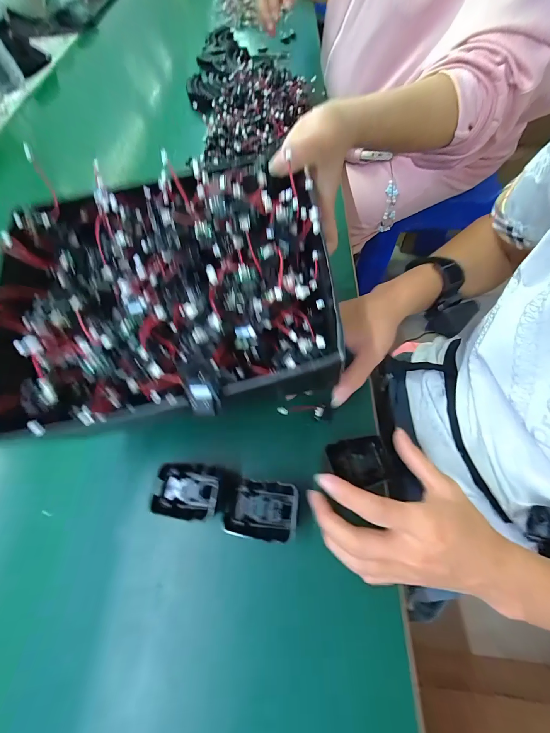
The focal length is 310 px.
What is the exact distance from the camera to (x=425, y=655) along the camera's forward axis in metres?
0.698

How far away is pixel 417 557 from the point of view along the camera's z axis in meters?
0.245

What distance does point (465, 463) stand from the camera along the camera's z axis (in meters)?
0.375

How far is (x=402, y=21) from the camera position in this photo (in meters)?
0.381

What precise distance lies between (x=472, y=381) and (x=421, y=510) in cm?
16.7

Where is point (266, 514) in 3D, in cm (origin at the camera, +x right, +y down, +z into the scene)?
(-0.7, 13.3, 30.7)

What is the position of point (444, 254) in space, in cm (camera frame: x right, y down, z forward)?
(21.0, -14.2, 35.7)

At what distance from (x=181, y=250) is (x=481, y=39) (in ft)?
1.370

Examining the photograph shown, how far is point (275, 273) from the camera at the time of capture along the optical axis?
23.2 centimetres

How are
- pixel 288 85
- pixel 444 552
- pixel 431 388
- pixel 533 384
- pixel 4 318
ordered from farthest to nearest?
pixel 288 85
pixel 431 388
pixel 533 384
pixel 444 552
pixel 4 318

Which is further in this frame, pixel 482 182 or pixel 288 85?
pixel 482 182

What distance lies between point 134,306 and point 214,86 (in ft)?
2.212

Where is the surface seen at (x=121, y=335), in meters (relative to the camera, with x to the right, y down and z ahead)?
(-0.116, -0.026, 0.237)

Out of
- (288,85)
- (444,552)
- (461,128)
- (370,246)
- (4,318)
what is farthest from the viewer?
(370,246)

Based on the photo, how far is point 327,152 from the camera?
0.779ft

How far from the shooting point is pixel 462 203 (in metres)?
0.696

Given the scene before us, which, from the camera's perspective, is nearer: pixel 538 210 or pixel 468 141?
pixel 538 210

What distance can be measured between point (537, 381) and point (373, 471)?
166 millimetres

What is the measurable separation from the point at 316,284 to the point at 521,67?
37.1 centimetres

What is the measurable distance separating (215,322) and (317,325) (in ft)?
0.268

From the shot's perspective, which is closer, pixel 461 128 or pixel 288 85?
pixel 461 128

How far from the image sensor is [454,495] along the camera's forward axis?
0.273 meters

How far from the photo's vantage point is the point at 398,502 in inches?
9.78
